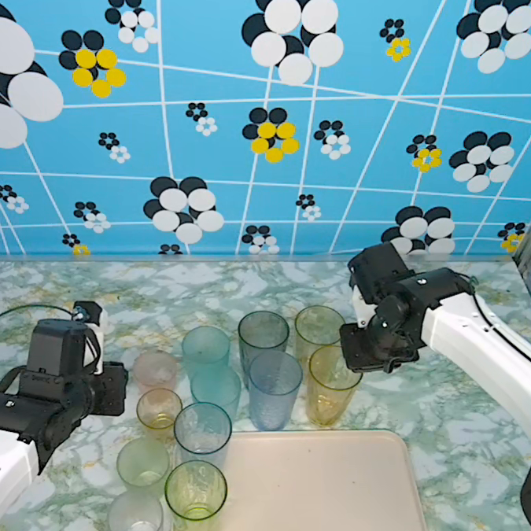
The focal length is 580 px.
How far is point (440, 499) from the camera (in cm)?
89.8
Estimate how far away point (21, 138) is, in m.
1.05
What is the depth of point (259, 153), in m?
1.09
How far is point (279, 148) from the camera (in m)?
1.07
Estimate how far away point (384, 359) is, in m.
0.80
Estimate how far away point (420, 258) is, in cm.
126.9
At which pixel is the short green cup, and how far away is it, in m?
(142, 461), 0.935 m
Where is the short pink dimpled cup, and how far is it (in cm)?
(153, 369), 101.4 cm
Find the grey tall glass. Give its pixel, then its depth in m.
(263, 331), 0.964 m
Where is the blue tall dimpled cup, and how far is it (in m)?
(272, 374), 0.945 m
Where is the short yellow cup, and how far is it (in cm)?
(158, 409), 97.3 cm
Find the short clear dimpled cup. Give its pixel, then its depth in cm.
(134, 522), 87.6 cm
